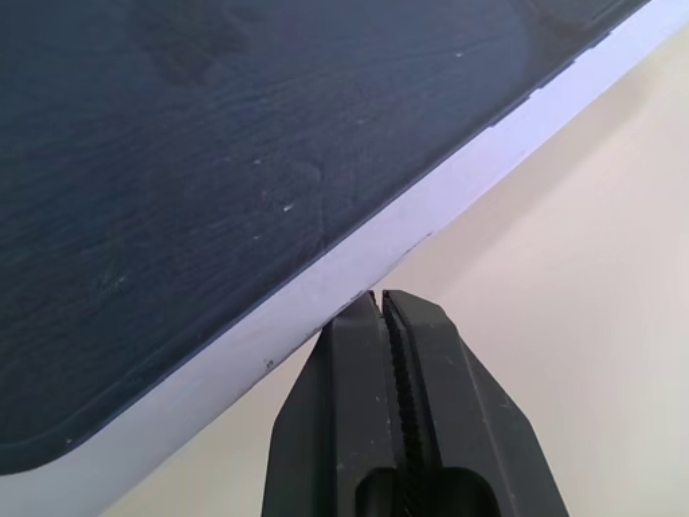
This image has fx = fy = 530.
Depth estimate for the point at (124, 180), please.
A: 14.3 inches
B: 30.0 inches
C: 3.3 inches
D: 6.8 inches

C

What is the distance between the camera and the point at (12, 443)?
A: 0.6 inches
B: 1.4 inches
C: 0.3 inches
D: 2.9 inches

D

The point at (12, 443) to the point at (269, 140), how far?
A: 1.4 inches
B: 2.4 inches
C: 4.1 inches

B

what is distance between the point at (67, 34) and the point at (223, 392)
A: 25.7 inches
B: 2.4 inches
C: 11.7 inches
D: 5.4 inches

B

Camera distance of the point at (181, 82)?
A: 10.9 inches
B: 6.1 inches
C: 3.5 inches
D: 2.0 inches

C

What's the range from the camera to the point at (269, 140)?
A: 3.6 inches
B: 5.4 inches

A

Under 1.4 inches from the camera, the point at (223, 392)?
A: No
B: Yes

A

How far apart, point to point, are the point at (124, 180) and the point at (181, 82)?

0.8 inches

